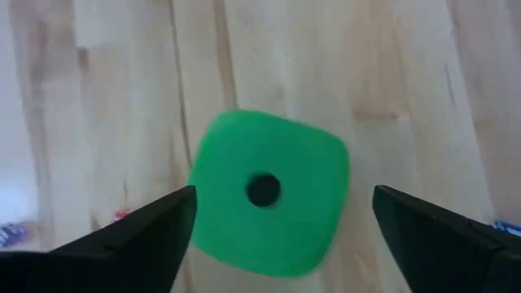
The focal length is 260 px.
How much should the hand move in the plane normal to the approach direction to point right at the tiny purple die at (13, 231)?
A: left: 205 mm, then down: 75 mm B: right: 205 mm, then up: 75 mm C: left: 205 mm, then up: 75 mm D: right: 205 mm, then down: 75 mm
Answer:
A
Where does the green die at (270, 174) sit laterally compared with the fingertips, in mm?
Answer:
Left: 6 mm.
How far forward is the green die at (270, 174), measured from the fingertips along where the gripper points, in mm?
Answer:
17 mm.
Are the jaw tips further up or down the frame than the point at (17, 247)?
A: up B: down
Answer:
A
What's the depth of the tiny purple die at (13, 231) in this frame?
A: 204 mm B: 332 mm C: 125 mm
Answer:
A
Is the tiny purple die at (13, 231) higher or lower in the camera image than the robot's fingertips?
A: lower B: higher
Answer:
A
